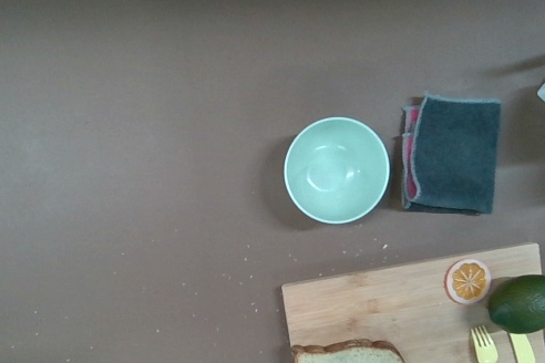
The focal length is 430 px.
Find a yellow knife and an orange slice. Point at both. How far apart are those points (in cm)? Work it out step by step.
Yellow knife: at (520, 342), depth ≈ 54.8 cm
Orange slice: at (469, 278), depth ≈ 53.7 cm
Offset across the image ≈ 11.1 cm
Depth offset = 54.8 - 53.7 = 1.1 cm
Distance = sqrt(offset across the image^2 + depth offset^2) = sqrt(11.1^2 + 1.1^2) = 11.2 cm
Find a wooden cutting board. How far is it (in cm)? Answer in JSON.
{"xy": [399, 306], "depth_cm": 54.6}
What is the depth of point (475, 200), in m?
0.520
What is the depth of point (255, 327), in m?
0.563
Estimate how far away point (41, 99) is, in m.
0.531
